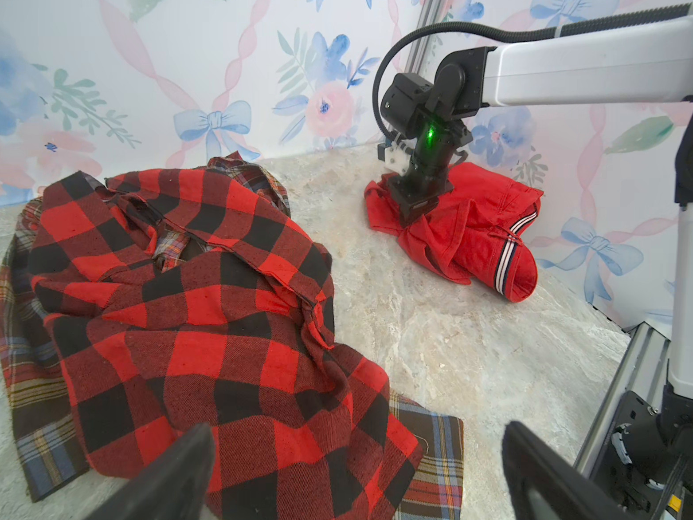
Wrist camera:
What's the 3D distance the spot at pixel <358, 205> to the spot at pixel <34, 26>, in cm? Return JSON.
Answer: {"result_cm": 49.5}
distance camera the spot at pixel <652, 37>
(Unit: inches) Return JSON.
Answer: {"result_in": 9.5}
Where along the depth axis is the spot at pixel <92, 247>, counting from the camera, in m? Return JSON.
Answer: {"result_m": 0.351}
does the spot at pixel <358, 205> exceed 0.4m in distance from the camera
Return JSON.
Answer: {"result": true}
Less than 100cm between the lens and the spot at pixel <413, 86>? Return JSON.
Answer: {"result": true}
